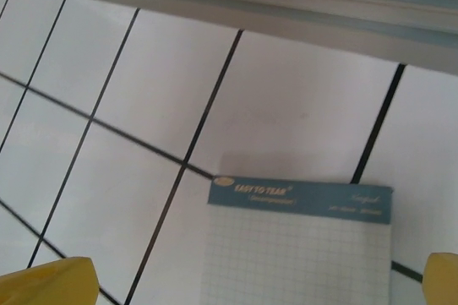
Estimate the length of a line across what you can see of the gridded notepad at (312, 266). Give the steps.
Actual size ≈ 9.7 cm
Edge pixels: (205, 262), (389, 269)
Size in the image = √((389 − 205)² + (269 − 262)²) = 184 px
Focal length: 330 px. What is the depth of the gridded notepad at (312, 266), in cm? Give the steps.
Depth = focal length × actual size / size in the image = 330 × 9.7 / 184 = 17.4 cm
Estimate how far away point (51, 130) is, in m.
0.28
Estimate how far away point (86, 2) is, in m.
0.29
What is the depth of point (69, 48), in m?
0.29
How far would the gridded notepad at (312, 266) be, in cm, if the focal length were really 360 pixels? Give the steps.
Depth = focal length × actual size / size in the image = 360 × 9.7 / 184 = 19.0 cm
